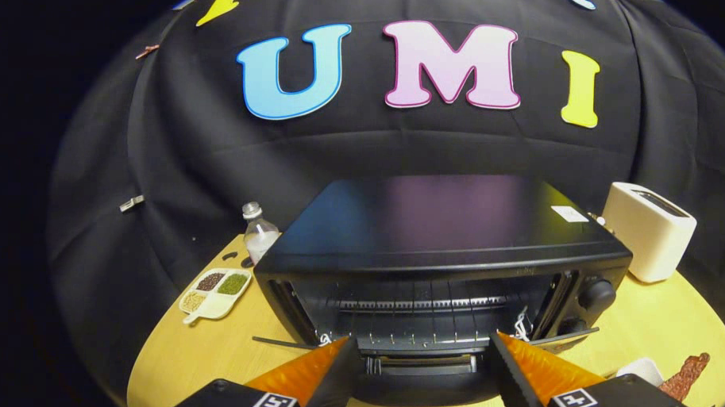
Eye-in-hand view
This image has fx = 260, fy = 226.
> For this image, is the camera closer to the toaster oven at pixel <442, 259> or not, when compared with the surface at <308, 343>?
Yes.
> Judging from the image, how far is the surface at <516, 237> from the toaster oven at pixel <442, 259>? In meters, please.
About 0.067 m.
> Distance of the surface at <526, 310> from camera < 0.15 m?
No.
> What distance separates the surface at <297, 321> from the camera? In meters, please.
About 0.212 m.
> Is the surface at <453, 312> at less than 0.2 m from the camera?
No.
